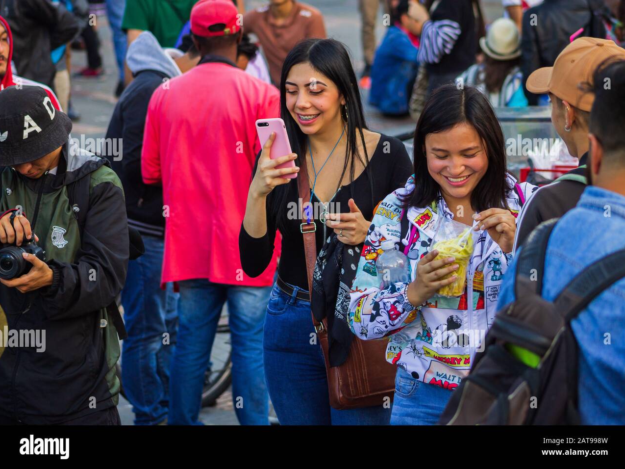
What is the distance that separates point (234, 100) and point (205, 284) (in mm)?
996

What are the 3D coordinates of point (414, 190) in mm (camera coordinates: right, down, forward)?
(358, -156, 2761)

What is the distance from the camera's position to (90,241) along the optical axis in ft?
10.1

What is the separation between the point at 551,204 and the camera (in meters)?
2.24

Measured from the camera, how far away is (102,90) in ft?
35.6

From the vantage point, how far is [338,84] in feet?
10.7

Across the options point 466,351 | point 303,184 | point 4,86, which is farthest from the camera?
point 4,86

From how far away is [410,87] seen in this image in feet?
32.8

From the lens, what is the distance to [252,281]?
13.5 ft

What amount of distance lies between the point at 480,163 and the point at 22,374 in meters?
1.85

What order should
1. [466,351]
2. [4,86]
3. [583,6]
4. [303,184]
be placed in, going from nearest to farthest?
[466,351] → [303,184] → [4,86] → [583,6]

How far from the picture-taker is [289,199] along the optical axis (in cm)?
321

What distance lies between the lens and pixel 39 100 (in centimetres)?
304

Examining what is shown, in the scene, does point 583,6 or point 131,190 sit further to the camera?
point 583,6

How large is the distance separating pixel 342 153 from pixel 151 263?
5.66 ft

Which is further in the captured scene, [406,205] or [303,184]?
[303,184]

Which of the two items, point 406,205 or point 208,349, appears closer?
point 406,205

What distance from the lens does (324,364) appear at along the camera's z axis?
3.23 m

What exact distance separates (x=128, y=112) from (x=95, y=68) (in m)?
7.25

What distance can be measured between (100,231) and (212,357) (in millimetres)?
2514

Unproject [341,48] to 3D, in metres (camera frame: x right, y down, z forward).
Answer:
(0.12, -0.78, 3.29)

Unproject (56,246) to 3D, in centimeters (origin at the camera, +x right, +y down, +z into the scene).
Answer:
(-99, 4, 304)

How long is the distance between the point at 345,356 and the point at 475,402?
133 cm
